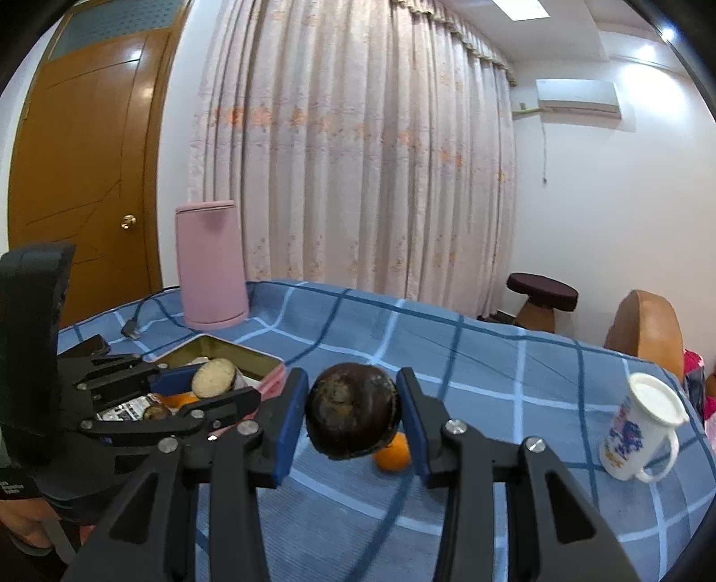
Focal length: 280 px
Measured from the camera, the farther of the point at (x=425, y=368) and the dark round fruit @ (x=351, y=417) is the point at (x=425, y=368).
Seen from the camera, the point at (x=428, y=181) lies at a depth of 1.47 metres.
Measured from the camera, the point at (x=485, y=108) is 1.55 metres away.
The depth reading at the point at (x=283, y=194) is 1.09 metres.
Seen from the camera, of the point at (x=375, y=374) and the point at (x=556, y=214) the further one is the point at (x=556, y=214).
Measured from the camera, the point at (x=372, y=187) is 1.31 metres away.
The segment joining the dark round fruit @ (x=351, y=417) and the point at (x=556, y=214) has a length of 2.61 metres.
